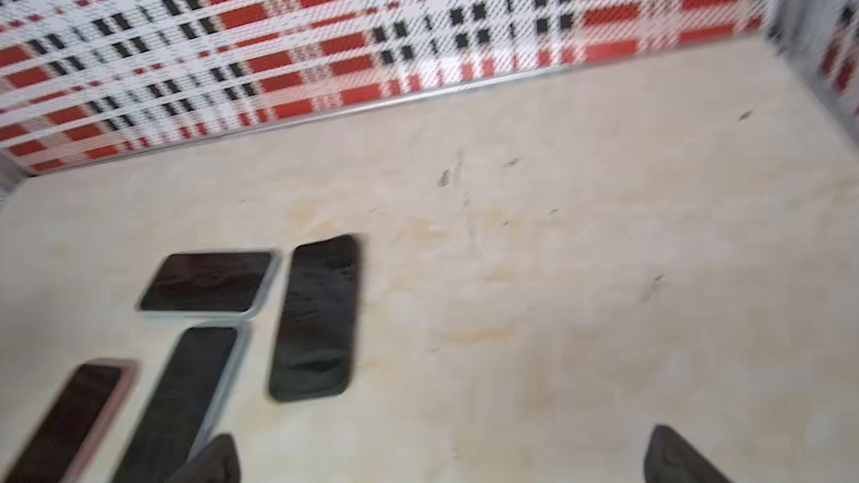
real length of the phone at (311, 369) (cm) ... 14.2
